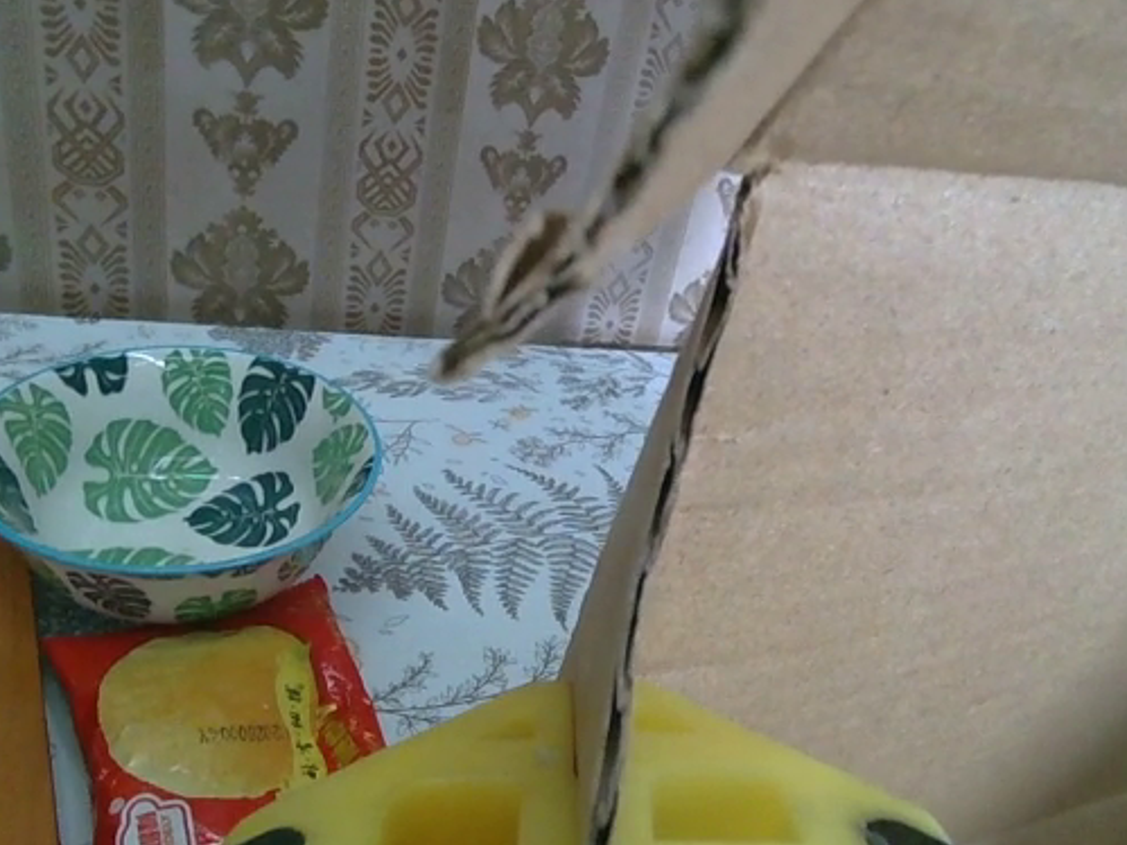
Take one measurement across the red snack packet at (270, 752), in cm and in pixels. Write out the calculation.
True size ≈ 7.4 cm
Edges: (92, 792), (379, 728)
Size in pixels = √((379 - 92)² + (792 - 728)²) = 294 px
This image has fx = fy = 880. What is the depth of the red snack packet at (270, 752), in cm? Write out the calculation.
Depth = focal length · true size / size in pixels = 880 · 7.4 / 294 = 22.1 cm
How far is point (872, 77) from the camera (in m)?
0.07
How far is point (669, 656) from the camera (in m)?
0.10
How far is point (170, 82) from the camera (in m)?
0.41
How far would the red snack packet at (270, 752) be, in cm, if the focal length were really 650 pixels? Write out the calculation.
Depth = focal length · true size / size in pixels = 650 · 7.4 / 294 = 16.4 cm
